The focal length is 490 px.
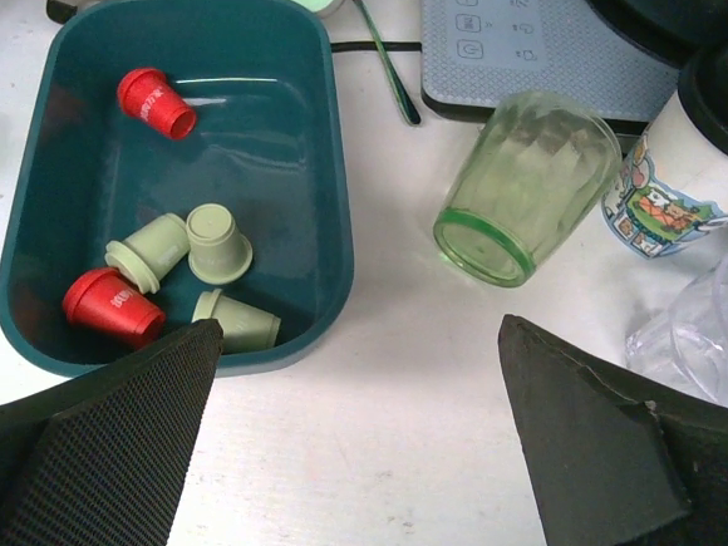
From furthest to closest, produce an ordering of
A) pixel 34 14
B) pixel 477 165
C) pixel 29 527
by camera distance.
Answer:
pixel 34 14 > pixel 477 165 > pixel 29 527

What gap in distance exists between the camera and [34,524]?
66 mm

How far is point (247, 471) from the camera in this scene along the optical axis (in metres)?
0.254

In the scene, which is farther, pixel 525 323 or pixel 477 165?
pixel 477 165

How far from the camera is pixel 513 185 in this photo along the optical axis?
0.264 metres

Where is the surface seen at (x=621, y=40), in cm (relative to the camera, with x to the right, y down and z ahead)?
(18.2, -16.4, 34.5)

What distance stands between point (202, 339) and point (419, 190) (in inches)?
9.08

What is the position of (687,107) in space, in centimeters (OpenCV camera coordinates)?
(16.1, -8.3, 24.4)

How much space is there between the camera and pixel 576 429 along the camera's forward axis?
0.322 ft

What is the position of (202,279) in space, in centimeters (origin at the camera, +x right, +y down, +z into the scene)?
(-9.5, 0.4, 28.8)

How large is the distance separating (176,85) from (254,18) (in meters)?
0.077

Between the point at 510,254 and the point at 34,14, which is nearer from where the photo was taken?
the point at 510,254

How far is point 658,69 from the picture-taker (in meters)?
0.336

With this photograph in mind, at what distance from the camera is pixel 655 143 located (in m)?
0.277

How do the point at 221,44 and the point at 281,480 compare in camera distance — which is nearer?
the point at 281,480

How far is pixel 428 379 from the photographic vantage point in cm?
28.3

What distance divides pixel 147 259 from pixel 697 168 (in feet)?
0.969

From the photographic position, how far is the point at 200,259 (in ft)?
0.906

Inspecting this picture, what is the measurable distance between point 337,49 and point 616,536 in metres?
0.378

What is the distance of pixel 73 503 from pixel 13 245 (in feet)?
0.659

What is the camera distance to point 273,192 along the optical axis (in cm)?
32.5

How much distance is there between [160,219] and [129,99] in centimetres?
9.4

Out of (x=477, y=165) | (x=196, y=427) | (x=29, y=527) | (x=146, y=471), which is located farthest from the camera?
(x=477, y=165)
